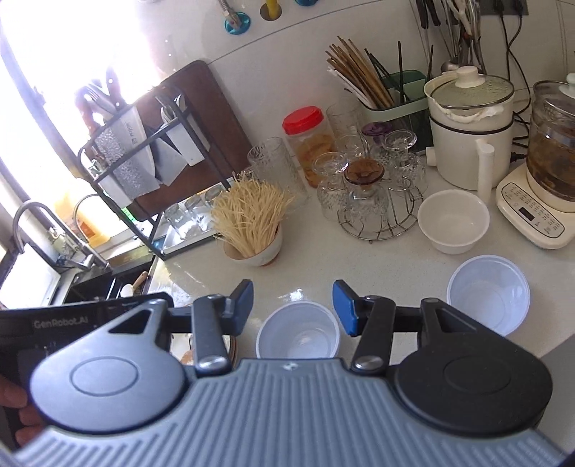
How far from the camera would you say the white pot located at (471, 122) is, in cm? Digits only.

32.1

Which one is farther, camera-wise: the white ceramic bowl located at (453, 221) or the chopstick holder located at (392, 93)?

chopstick holder

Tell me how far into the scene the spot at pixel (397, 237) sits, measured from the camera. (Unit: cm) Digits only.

42.2

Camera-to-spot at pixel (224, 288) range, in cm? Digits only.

50.0

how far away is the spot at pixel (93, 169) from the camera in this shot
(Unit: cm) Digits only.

47.0

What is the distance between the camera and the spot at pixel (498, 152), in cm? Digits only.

32.9

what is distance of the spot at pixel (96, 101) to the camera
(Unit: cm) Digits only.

38.5

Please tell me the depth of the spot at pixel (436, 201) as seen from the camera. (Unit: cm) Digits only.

38.8

